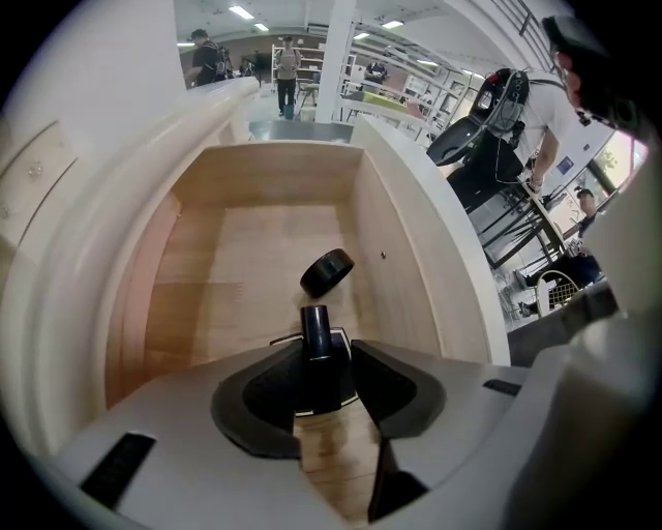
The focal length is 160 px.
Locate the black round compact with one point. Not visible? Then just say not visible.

(326, 271)

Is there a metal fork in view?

nope

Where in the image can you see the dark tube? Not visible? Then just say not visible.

(317, 328)

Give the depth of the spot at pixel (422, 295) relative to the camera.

around 0.091 m

